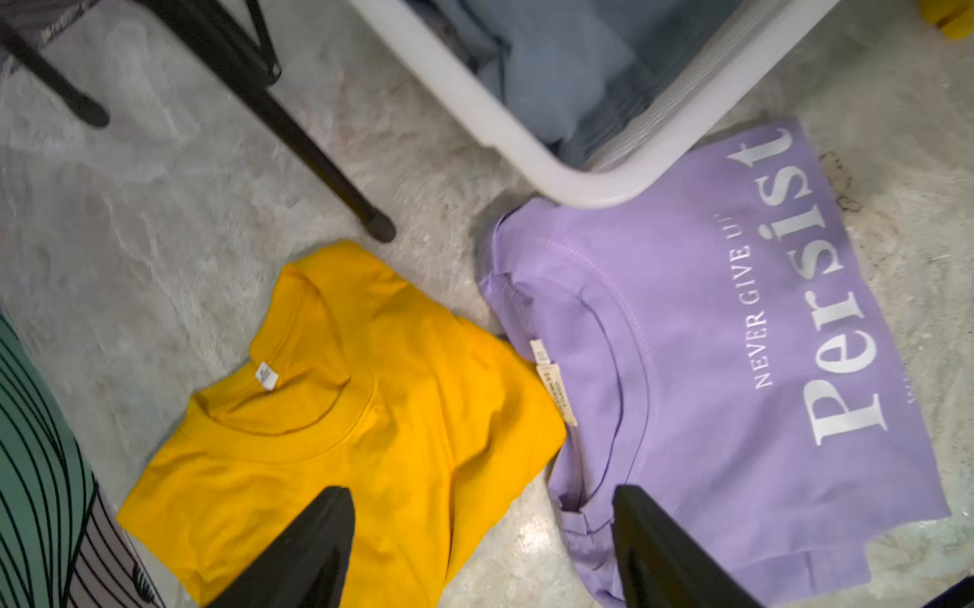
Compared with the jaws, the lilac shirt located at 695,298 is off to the right.
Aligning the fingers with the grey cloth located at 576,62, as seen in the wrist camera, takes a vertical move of 115 mm up.
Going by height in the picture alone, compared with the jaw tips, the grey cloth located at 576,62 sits higher.
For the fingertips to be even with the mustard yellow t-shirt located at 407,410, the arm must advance 108 mm.
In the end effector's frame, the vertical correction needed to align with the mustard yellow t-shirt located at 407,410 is 71 mm down.
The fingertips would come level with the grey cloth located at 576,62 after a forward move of 159 mm.
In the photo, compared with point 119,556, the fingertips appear higher.
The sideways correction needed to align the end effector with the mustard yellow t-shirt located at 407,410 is 49 mm to the left.
